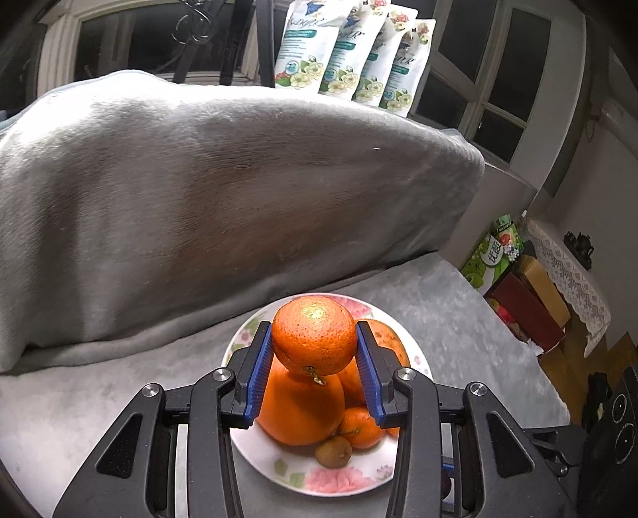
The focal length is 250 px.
Operator: Distance of the spot at column 376, row 93 from the lens in cm? Roughly is fine. Use a full sentence.
Robot: In this image, the depth of the spot at column 376, row 93 is roughly 33 centimetres.
Operator: Give the depth of the spot at column 512, row 328 relative to the camera. Use cm. Roughly is fine. Use a full sentence.
Robot: The range from the camera to the spot at column 512, row 328 is 58 centimetres.
Operator: How distant is the spot at column 512, row 328 from the spot at column 401, row 89 in cm? Roughly is fine. Reply in plain English.
Robot: Straight-line distance, the spot at column 401, row 89 to the spot at column 512, row 328: 75 centimetres.
Operator: Depth to the spot at column 401, row 89, please. Use cm. Roughly is fine. Use a full sentence.
Robot: Relative to the camera, the spot at column 401, row 89 sits at a depth of 34 centimetres.
Operator: How far back from the spot at column 290, row 368 is the spot at column 112, row 290 along the optical axis in cm? Roughly is fine. Use a full sentence.
Robot: Compared with the spot at column 290, row 368, the spot at column 112, row 290 is farther from the lens by 3 centimetres.
Operator: Estimate depth: the spot at column 199, row 302. Use cm. Roughly is fine. Use a full sentence.
Robot: Relative to the camera, the spot at column 199, row 302 sits at a depth of 20 centimetres.
